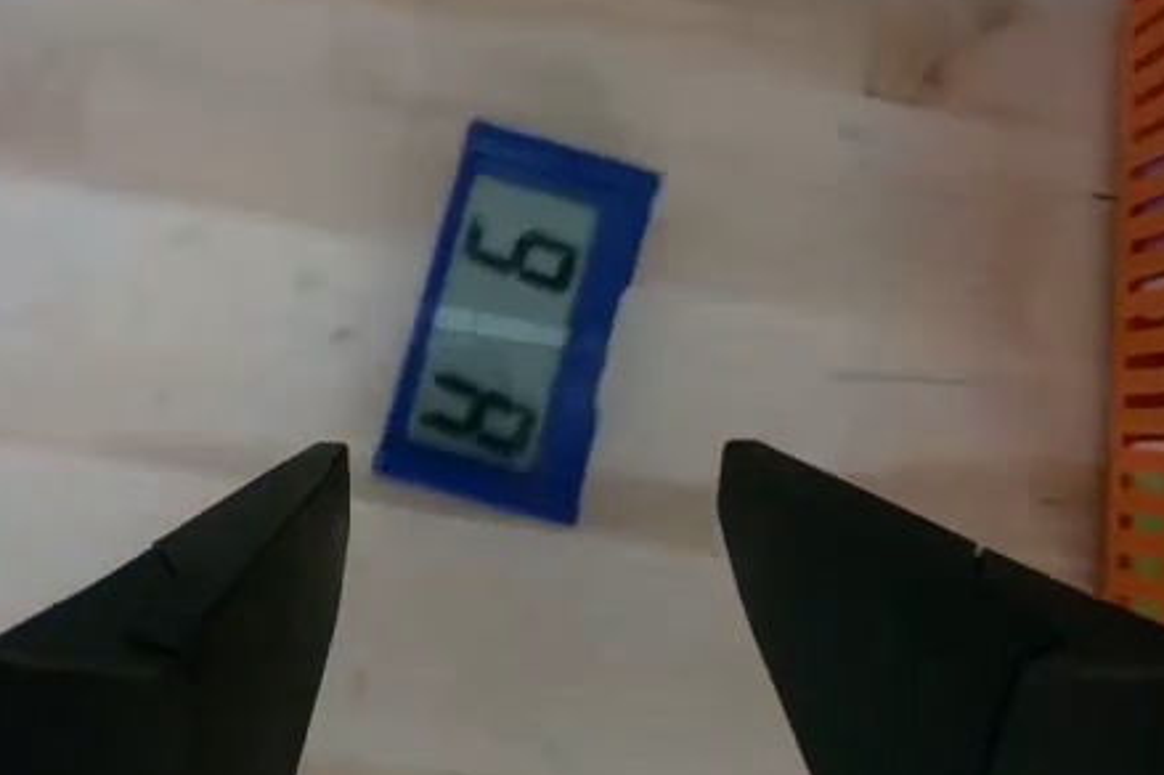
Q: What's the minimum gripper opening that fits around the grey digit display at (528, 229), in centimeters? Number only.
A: 2.1
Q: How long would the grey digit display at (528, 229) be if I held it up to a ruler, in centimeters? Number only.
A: 4.5
